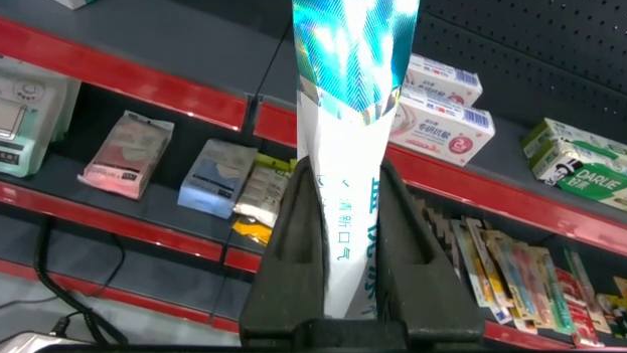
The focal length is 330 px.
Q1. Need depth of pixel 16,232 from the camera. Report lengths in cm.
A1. 101.5cm.

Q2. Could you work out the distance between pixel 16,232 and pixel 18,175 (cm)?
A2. 47.9cm.

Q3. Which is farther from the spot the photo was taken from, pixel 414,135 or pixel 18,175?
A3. Pixel 18,175.

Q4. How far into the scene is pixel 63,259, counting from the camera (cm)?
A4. 102.5cm.

